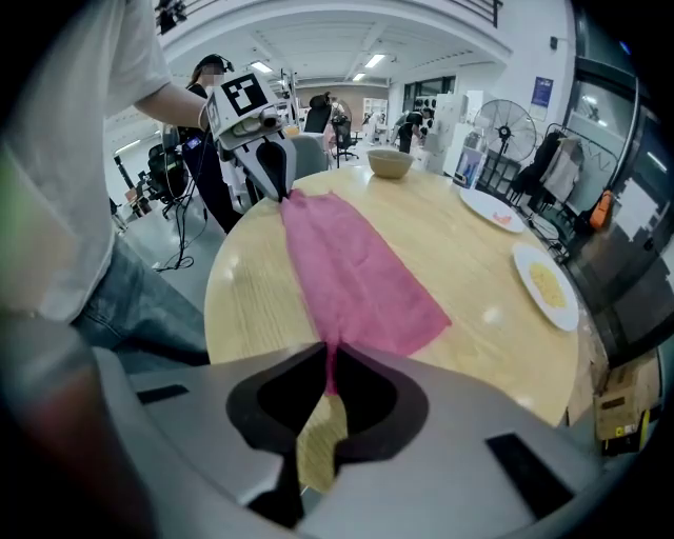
The distance from the camera to the spot at column 449, row 224 is 8.3in.
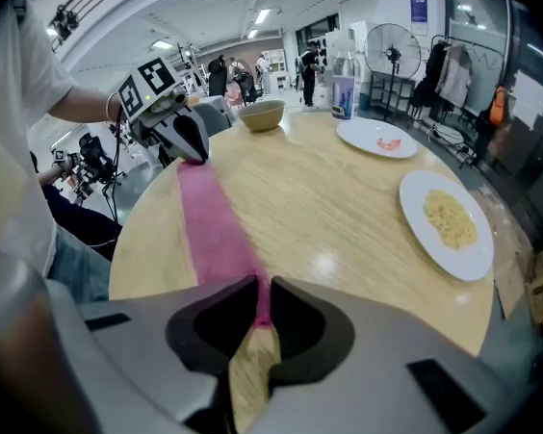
The distance from the camera to the spot at column 267, row 202 is 6.8in.
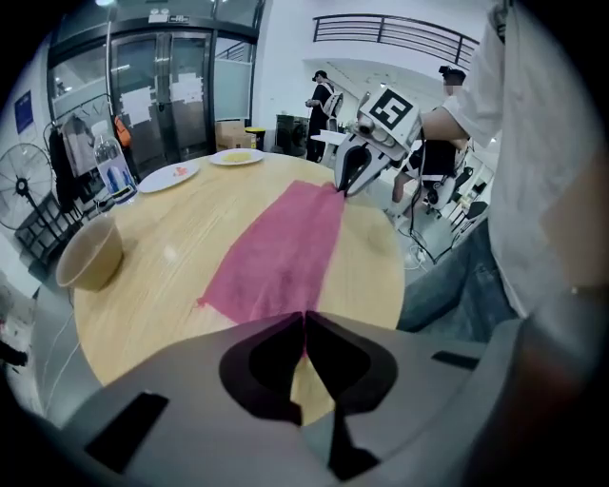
The distance from the camera to the spot at column 220, row 136 is 81.7in.
